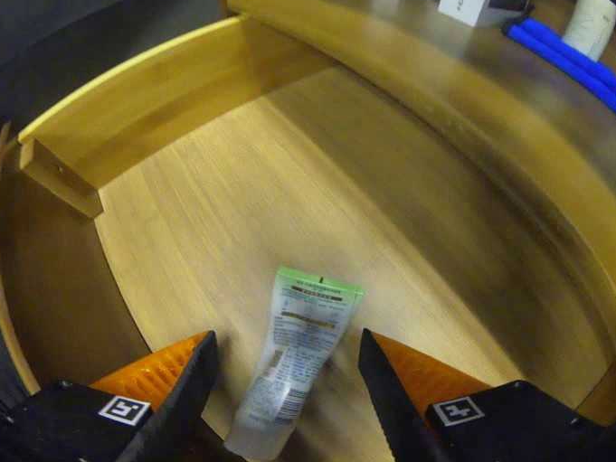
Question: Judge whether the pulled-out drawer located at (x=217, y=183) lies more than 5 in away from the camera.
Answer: yes

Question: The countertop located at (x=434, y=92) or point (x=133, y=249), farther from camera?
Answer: point (x=133, y=249)

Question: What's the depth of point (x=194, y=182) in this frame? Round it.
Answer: 8 in

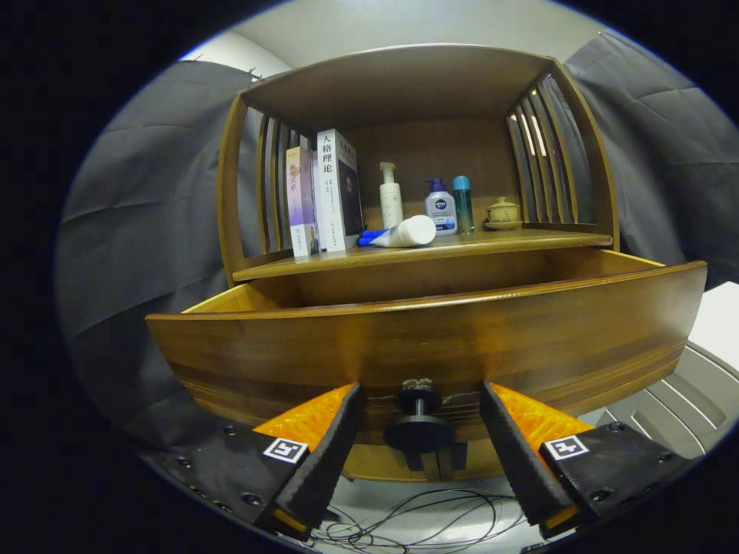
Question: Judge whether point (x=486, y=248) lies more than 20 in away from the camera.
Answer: no

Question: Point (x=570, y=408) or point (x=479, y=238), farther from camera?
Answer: point (x=479, y=238)

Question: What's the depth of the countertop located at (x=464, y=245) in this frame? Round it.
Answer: 10 in

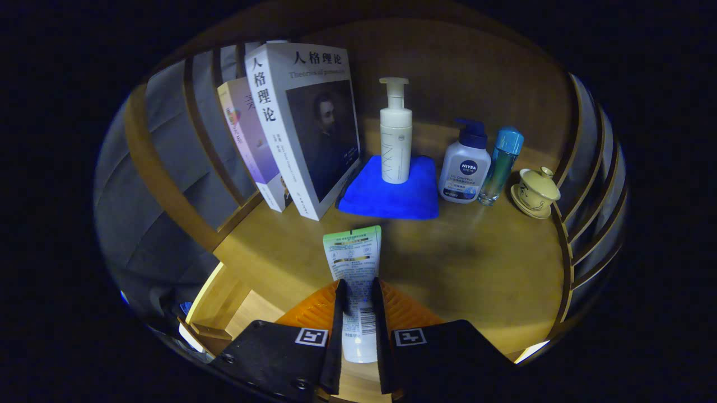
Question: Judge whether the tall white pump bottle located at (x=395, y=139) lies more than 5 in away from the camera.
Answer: yes

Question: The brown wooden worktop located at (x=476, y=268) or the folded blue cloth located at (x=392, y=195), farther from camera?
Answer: the folded blue cloth

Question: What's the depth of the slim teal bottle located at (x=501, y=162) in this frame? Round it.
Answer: 7 in

